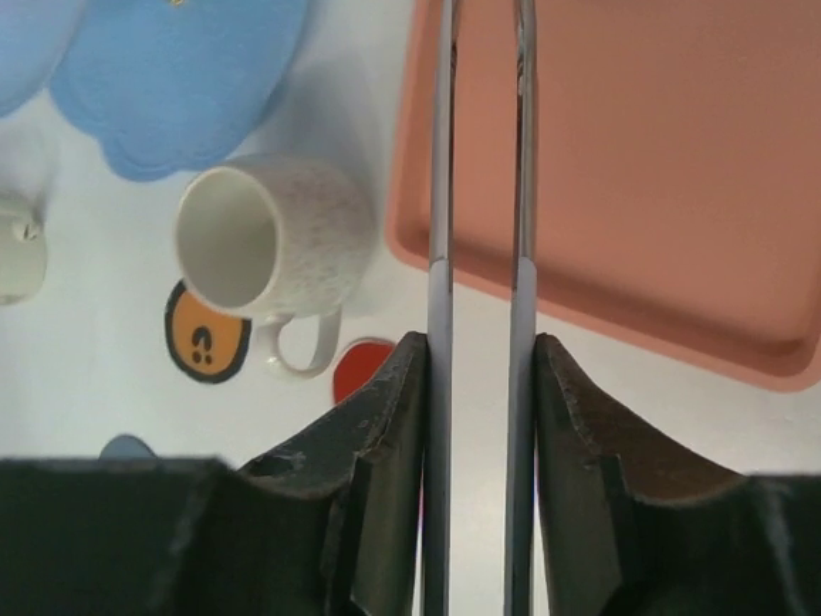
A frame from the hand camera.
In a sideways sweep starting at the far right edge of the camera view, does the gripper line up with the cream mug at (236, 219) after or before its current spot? after
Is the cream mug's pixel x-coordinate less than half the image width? yes
